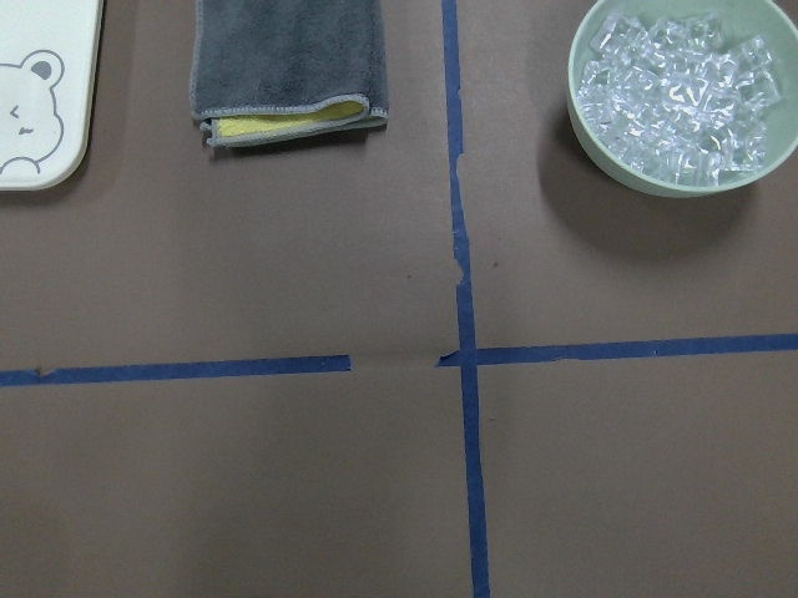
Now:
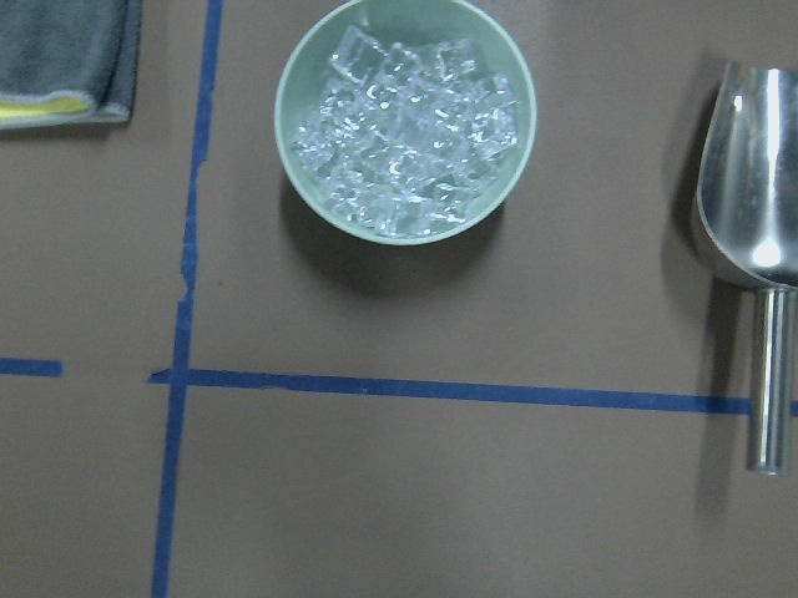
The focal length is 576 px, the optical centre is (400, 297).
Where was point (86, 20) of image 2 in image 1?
[343, 36]
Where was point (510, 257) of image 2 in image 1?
[771, 209]
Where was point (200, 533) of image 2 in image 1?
[512, 515]
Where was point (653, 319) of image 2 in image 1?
out of view
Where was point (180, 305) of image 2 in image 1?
[458, 289]
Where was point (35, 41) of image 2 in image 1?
[298, 59]
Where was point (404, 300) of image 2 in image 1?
[677, 261]
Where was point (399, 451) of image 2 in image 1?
[700, 409]
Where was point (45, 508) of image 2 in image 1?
[349, 507]
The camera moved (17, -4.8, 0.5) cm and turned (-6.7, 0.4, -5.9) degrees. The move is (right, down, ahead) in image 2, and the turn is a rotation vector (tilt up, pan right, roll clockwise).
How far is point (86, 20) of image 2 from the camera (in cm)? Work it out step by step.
In image 1: (343, 36)
Lens distortion: small
Corrected for the turn = (343, 36) rotated by (6.7, -0.4, 5.9) degrees = (368, -55)
Disparity in x = 368 - 86 = 282 px
Pixels from centre = 368 - 400 = -32 px
Depth = (focal length * move right - pixels from centre * move ahead) / disparity = (576 * 17 - (-32) * 0.5) / 282 = (9792 - (-16)) / 282 = 9808 / 282 = 34.8 cm
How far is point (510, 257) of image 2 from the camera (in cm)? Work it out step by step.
In image 1: (771, 209)
Lens distortion: small
Corrected for the turn = (771, 209) rotated by (6.7, -0.4, 5.9) degrees = (784, 179)
Disparity in x = 784 - 510 = 274 px
Pixels from centre = 784 - 400 = 384 px
Depth = (focal length * move right - pixels from centre * move ahead) / disparity = (576 * 17 - 384 * 0.5) / 274 = (9792 - 192) / 274 = 9600 / 274 = 35.0 cm
